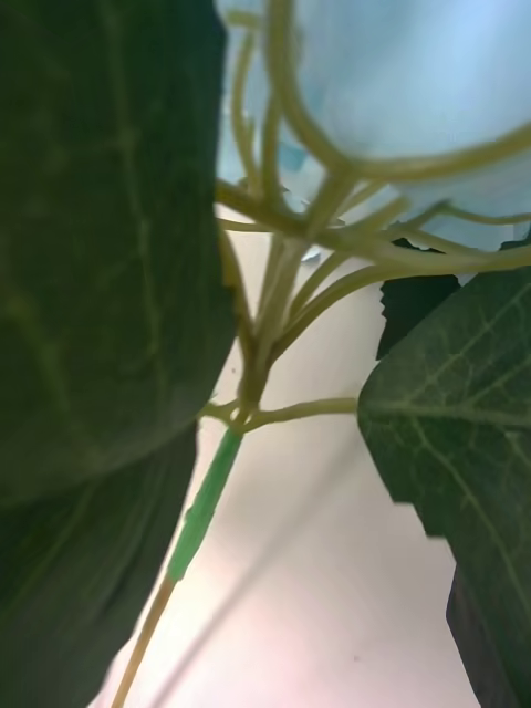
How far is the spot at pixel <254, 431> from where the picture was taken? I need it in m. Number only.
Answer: 0.149
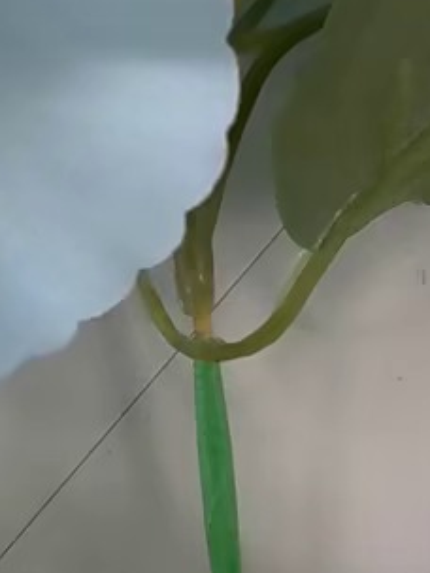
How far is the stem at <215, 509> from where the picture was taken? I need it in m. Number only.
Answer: 0.108
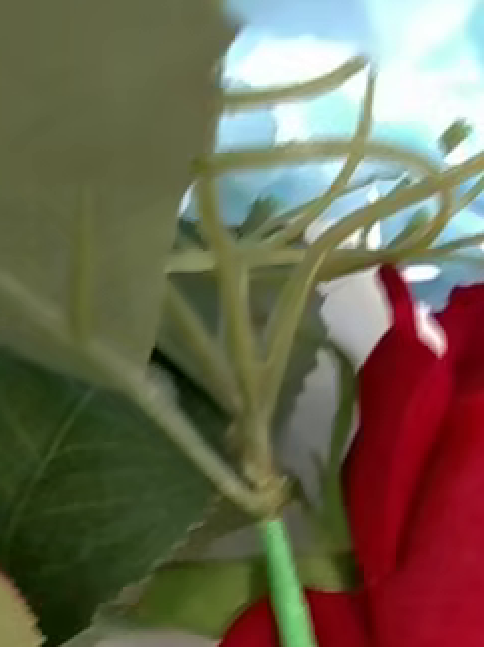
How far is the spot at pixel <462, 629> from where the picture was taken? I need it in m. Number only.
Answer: 0.102
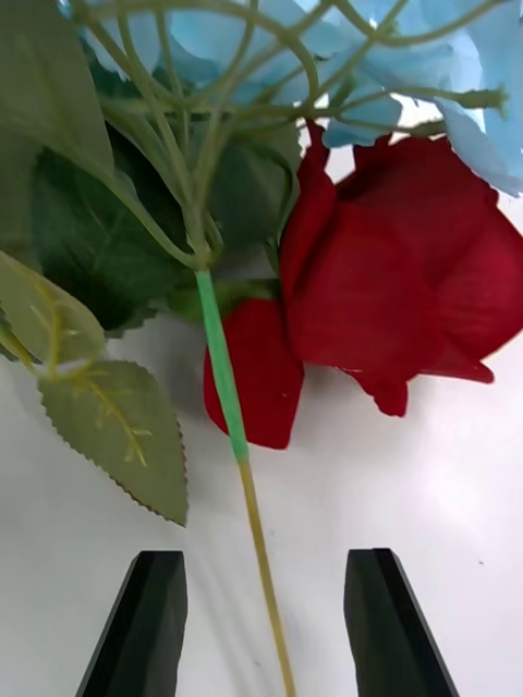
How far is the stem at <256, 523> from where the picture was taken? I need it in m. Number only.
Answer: 0.141
